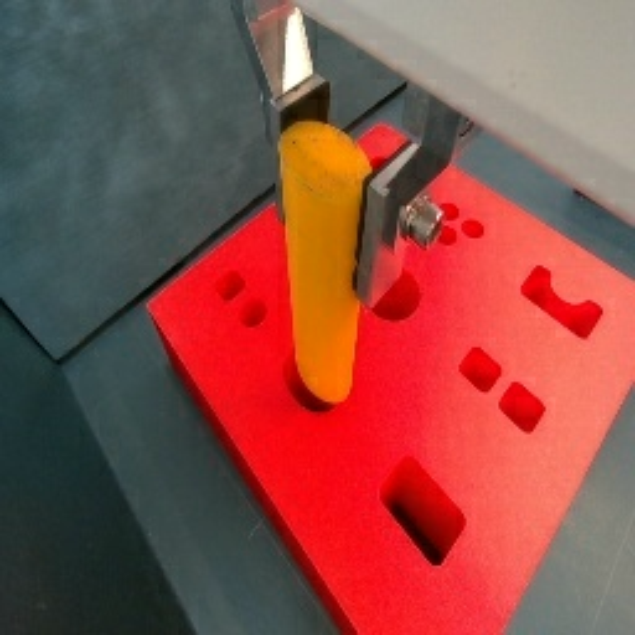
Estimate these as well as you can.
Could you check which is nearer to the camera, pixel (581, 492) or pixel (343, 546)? pixel (343, 546)
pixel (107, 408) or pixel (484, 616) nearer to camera pixel (484, 616)
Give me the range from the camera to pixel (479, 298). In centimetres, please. 23.8
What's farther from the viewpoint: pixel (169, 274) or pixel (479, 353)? pixel (169, 274)
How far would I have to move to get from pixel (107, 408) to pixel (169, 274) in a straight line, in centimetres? 10.0
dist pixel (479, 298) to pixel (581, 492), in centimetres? 10.4
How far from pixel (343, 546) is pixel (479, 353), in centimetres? 11.4
